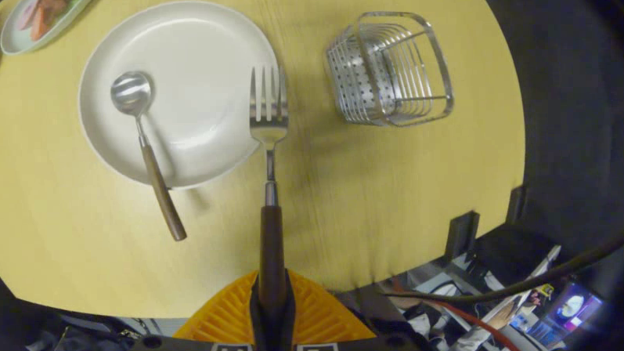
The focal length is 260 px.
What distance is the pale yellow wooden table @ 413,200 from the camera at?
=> ~12.5 in
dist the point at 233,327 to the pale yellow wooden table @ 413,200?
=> ~11.4 in
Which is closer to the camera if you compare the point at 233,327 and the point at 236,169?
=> the point at 233,327
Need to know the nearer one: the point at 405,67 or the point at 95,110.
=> the point at 95,110
